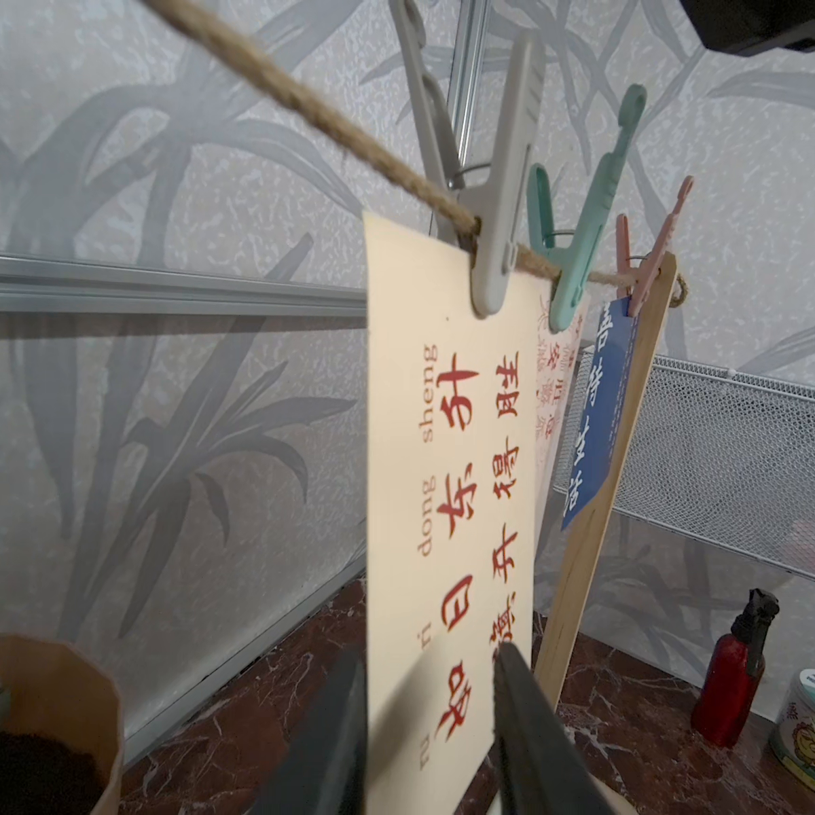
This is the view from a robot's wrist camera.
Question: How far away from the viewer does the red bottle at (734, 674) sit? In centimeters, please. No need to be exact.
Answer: about 51 cm

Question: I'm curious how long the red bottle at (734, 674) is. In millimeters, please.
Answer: about 182 mm

